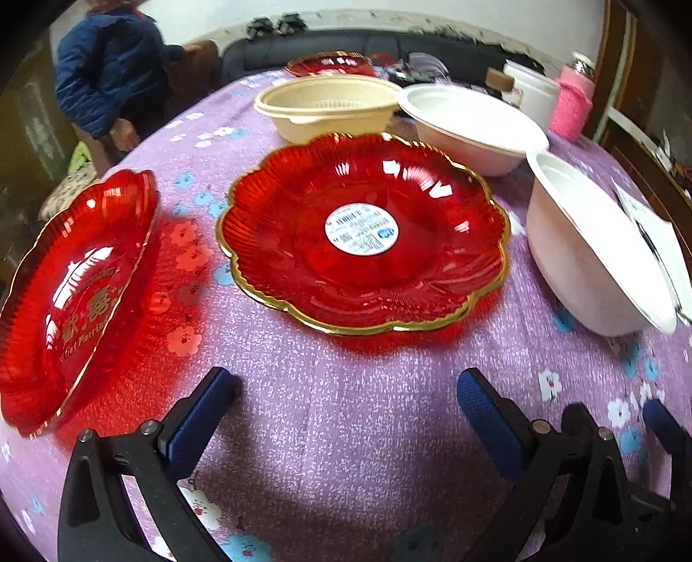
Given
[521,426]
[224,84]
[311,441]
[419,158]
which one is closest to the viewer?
[521,426]

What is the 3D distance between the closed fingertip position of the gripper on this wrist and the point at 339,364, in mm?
21

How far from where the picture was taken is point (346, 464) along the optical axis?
0.088 metres

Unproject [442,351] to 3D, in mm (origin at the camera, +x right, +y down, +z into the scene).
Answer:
(43, 27, 112)

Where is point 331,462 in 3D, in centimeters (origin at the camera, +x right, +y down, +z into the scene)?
(-0.6, 6.7, 8.8)

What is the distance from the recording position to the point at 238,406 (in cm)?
9.9

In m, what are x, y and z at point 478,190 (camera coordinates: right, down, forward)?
(0.082, -0.062, 0.142)

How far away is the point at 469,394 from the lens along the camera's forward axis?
0.092 meters

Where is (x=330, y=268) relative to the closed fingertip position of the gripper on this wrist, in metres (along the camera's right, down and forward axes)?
(-0.008, -0.047, 0.006)

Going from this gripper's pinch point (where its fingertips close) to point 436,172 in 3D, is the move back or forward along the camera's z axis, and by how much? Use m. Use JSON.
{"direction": "forward", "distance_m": 0.027}

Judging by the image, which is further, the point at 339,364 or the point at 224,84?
the point at 224,84

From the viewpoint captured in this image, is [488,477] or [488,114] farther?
[488,114]

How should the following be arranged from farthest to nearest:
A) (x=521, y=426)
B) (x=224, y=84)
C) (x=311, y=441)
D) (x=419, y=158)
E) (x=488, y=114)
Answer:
(x=224, y=84), (x=488, y=114), (x=419, y=158), (x=311, y=441), (x=521, y=426)

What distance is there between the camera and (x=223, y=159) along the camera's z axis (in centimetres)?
20.5

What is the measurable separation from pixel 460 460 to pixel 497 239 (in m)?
0.107

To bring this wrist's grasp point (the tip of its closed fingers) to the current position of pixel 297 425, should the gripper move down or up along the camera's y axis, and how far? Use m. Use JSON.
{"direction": "down", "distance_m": 0.019}

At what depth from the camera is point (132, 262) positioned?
141mm

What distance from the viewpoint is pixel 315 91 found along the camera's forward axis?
9.35 inches

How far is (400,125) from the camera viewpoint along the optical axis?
0.778ft

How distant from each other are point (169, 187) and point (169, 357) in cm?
16.2

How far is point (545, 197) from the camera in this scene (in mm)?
93

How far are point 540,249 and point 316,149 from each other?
0.502 ft

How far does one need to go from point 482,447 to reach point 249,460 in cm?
9.7

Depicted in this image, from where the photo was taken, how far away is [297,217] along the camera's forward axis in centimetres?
15.4

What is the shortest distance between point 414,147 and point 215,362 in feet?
0.589

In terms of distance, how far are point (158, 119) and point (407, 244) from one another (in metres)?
1.450

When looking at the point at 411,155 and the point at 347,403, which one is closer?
the point at 347,403
